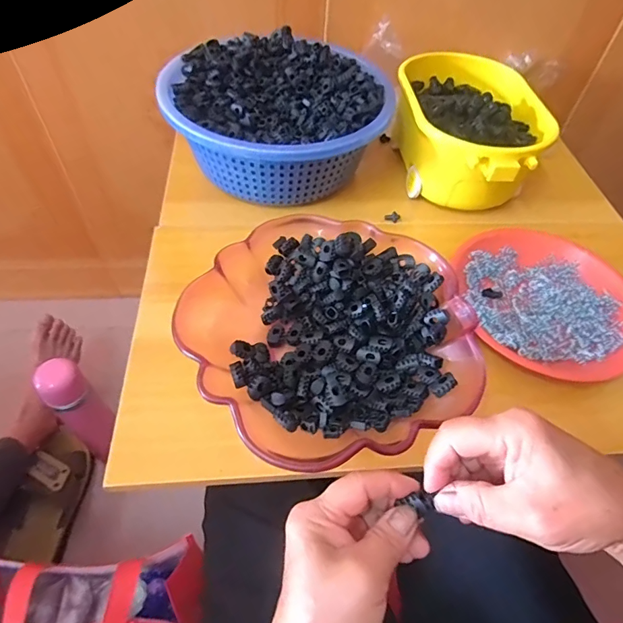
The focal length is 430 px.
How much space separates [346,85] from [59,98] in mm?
453

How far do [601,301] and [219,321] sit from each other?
0.395 meters

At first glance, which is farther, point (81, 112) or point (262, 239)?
point (81, 112)

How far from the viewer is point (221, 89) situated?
518 mm

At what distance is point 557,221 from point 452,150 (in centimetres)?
20.0

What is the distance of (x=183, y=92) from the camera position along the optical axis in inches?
20.30

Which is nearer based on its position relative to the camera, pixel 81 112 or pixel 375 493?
pixel 375 493

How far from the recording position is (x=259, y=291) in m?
0.427

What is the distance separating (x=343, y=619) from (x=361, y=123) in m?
0.456

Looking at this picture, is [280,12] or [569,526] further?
[280,12]

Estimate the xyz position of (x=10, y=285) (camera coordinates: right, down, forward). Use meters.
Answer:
(-0.683, -0.059, 0.978)

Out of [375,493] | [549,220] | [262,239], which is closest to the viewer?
[375,493]

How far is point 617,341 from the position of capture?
0.423m

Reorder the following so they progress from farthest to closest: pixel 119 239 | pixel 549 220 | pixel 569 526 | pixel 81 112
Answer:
pixel 119 239 > pixel 81 112 > pixel 549 220 > pixel 569 526

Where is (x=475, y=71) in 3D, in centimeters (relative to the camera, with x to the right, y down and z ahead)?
(22.4, -32.9, 59.2)

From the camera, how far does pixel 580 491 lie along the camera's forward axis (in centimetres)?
21.5

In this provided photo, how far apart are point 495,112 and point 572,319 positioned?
0.260m

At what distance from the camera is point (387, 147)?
0.644 metres

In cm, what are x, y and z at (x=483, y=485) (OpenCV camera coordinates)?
(9.6, 9.8, 24.3)

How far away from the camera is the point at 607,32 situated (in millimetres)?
687

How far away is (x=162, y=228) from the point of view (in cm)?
50.2

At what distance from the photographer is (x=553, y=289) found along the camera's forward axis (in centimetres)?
46.7

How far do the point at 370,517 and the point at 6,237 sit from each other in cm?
93.2
